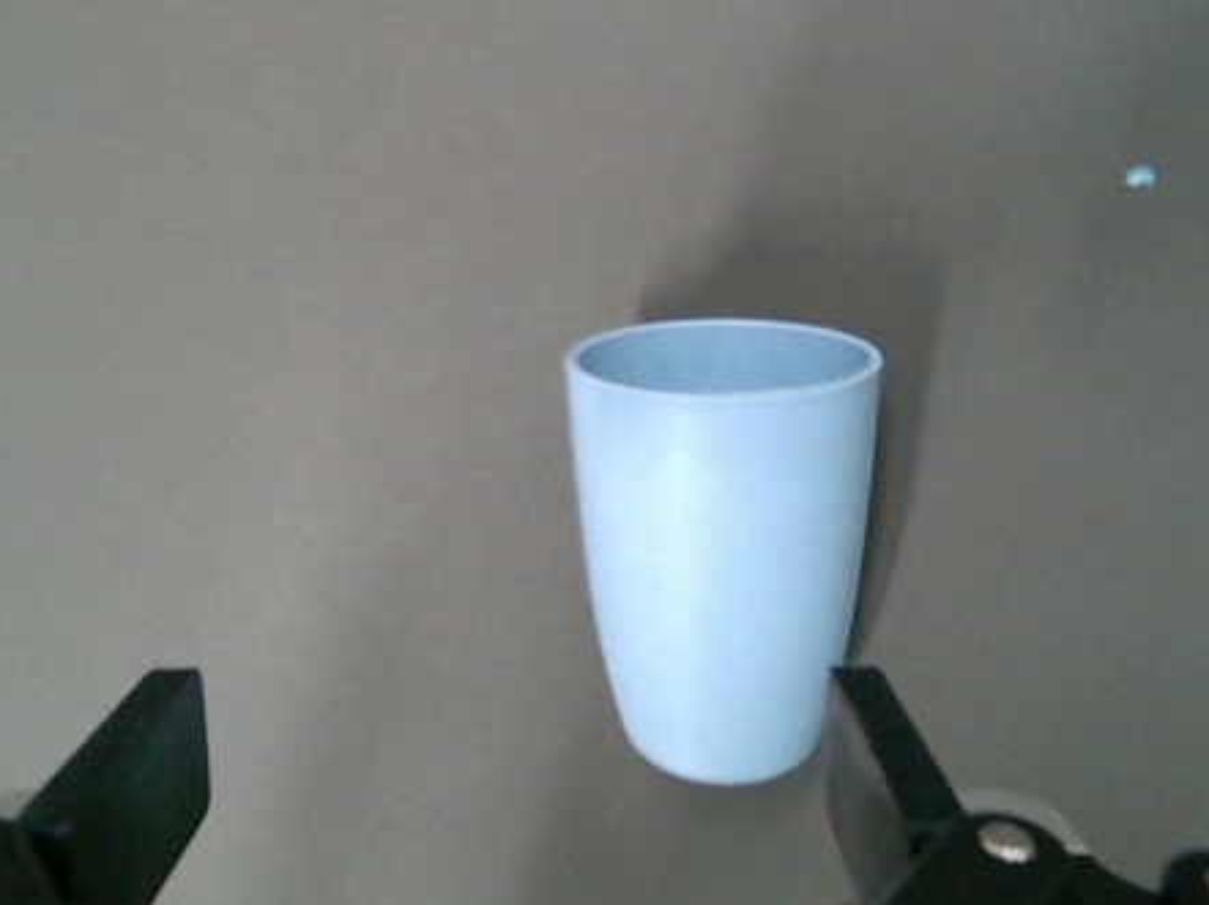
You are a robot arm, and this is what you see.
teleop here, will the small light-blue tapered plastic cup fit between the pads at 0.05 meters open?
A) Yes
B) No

B

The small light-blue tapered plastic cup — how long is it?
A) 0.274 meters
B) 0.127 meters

B

